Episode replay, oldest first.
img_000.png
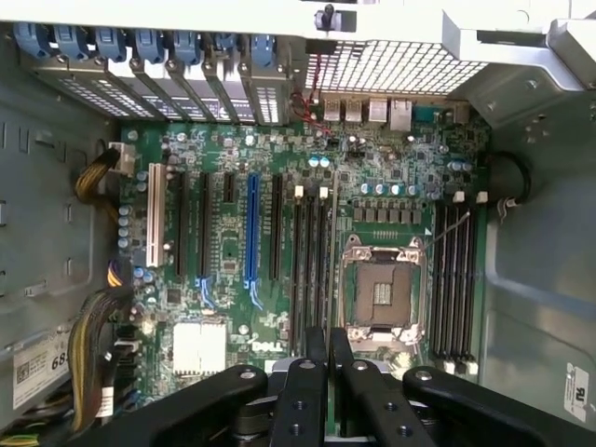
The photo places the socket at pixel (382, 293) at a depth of 32.2 centimetres.
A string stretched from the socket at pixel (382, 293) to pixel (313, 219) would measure 8.9 centimetres.
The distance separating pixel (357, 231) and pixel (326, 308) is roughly 7.2 centimetres.
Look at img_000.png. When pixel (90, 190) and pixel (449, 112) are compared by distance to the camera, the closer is pixel (90, 190).
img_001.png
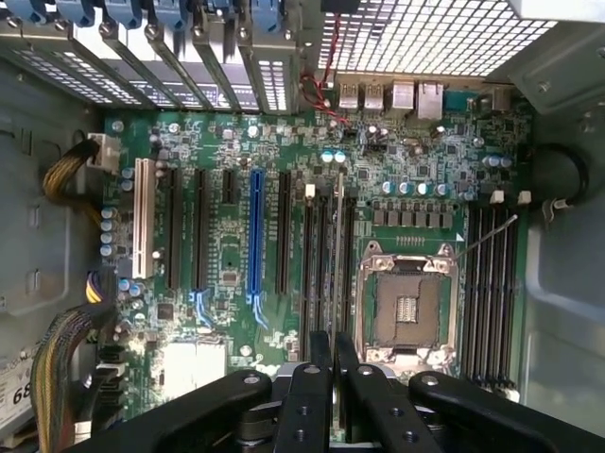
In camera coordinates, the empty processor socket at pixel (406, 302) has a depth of 28.1 centimetres.
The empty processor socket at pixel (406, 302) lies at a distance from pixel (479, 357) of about 6.9 centimetres.
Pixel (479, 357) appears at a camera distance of 28.0 centimetres.
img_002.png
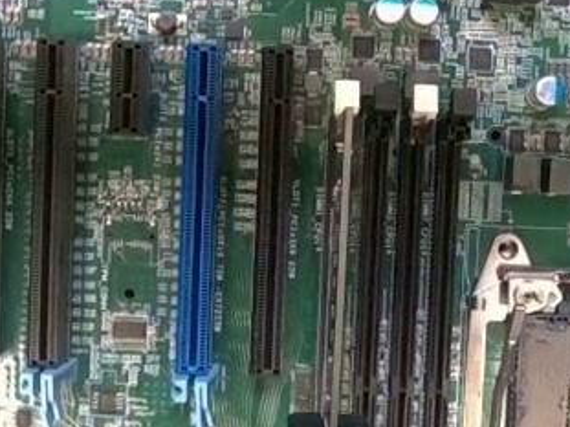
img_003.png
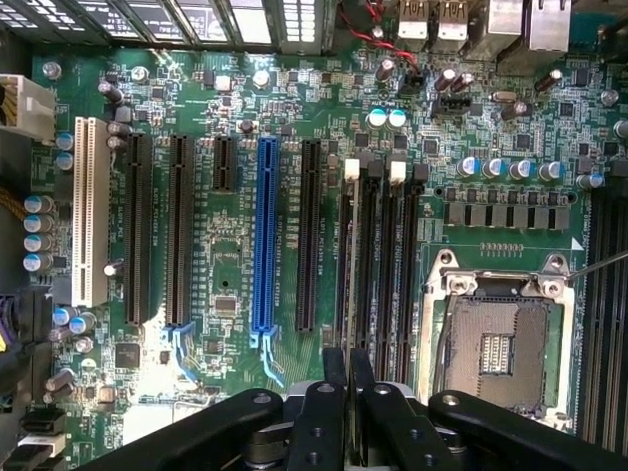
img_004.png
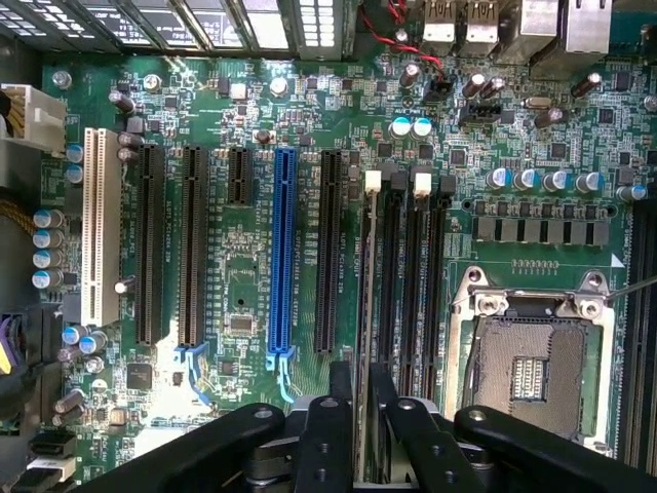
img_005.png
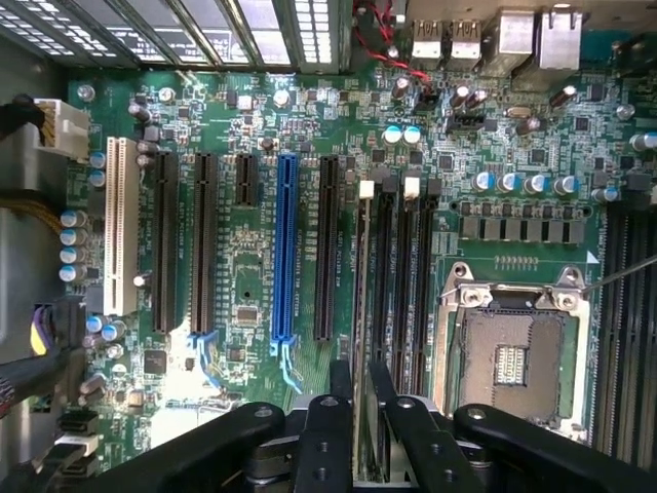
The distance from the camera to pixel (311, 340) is 20.7 centimetres.
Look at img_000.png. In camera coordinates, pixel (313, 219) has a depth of 31.7 centimetres.
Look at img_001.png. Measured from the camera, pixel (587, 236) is 23.0 centimetres away.
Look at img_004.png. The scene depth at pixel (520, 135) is 18.3 centimetres.
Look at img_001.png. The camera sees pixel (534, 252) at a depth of 27.8 centimetres.
